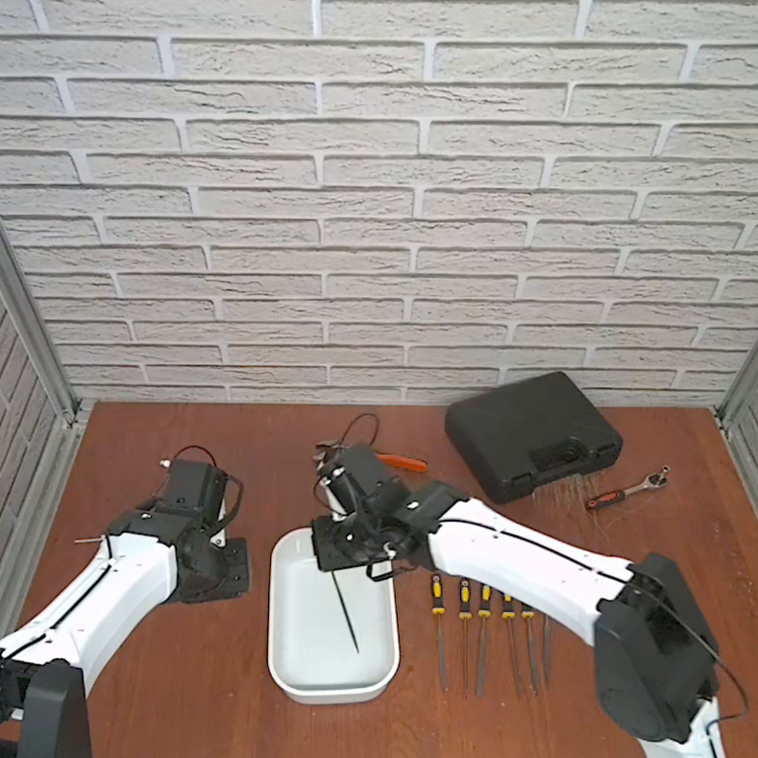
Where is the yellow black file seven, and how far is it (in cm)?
(437, 587), 99.3 cm
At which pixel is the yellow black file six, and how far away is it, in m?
(465, 603), 0.983 m
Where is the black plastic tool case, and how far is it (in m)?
(517, 438), 1.127 m
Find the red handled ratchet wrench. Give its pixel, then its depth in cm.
(608, 499), 109.8 cm
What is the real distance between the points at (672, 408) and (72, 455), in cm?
104.4
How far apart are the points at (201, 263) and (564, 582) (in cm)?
75.3
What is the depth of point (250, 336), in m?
1.16
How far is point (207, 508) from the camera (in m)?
0.74
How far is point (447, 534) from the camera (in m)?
0.64
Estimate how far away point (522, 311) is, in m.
1.12
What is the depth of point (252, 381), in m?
1.23
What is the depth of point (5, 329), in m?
1.07
